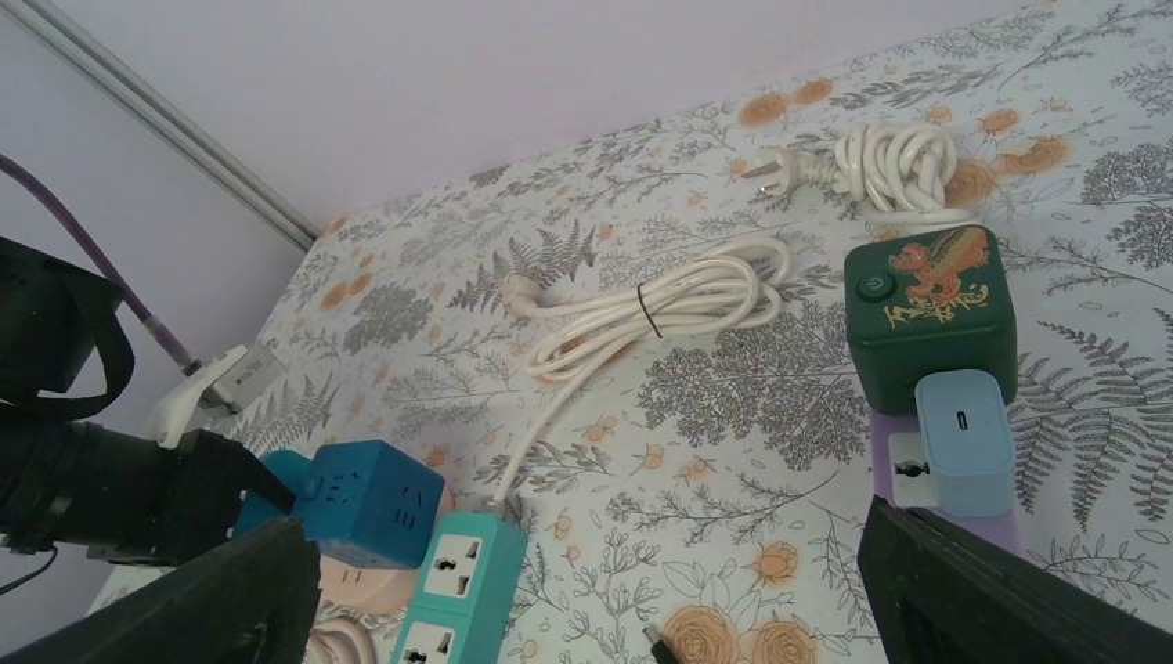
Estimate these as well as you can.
### Reading the photo as a north-up map, which of the green cube near [930, 310] or the blue plastic cube socket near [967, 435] would you reach first when walking in from its southern edge?
The blue plastic cube socket

### Assuming grippers parked at each side edge of the image and the closer one picks things up, will the left gripper pick up the green cube near [930, 310]?
No

